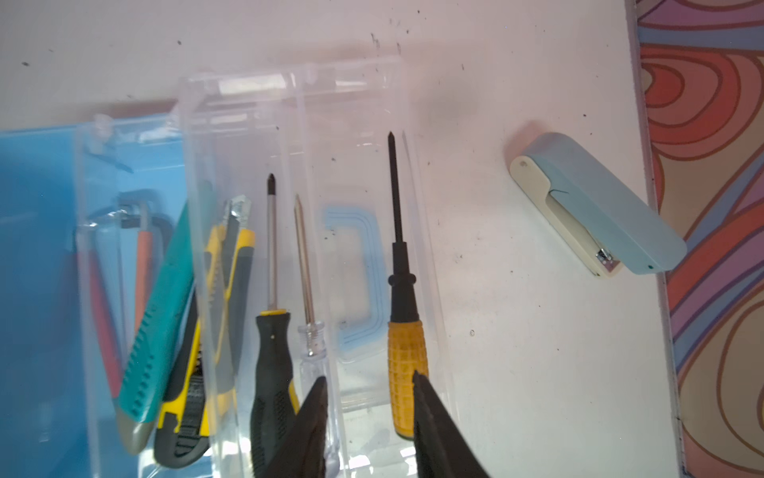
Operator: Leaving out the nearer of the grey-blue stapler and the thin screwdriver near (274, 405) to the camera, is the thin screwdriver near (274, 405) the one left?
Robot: No
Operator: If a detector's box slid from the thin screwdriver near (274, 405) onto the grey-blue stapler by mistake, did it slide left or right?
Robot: Right
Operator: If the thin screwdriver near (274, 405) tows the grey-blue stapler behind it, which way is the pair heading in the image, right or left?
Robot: Left
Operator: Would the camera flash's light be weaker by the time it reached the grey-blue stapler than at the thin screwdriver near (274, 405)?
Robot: Yes
